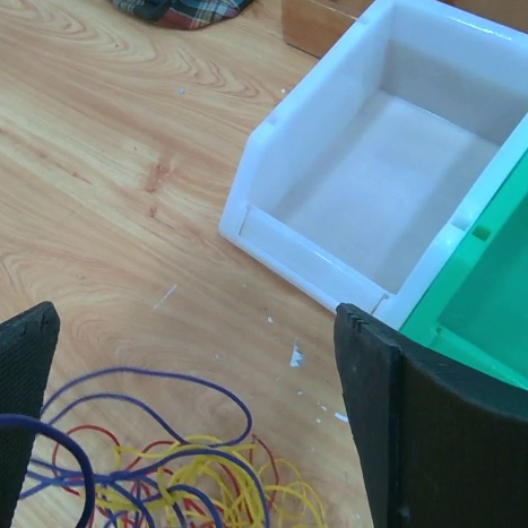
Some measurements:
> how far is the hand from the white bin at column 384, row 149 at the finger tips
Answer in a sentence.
The separation between the fingertips and the white bin at column 384, row 149 measures 24.5 cm.
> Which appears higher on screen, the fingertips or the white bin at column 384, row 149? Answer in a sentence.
The white bin at column 384, row 149 is higher in the shot.
